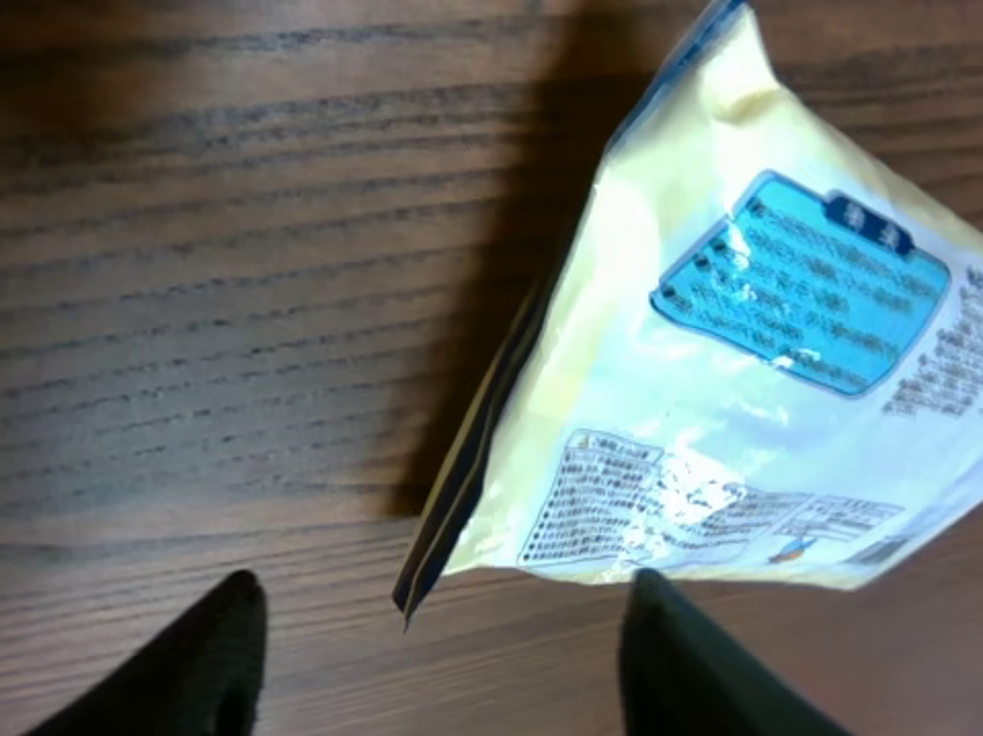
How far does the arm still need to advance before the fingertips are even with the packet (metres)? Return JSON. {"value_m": 0.053}
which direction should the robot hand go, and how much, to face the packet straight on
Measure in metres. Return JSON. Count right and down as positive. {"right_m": 0.075, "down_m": -0.011}
